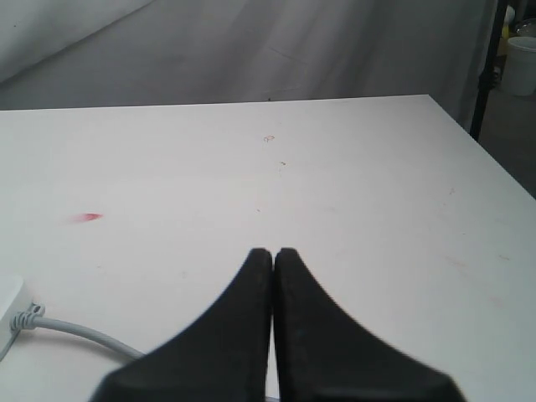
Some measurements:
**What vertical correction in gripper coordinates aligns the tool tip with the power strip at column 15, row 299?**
0.109 meters down

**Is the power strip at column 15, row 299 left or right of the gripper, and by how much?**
0.181 meters left

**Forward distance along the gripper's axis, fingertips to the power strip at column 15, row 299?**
0.154 meters

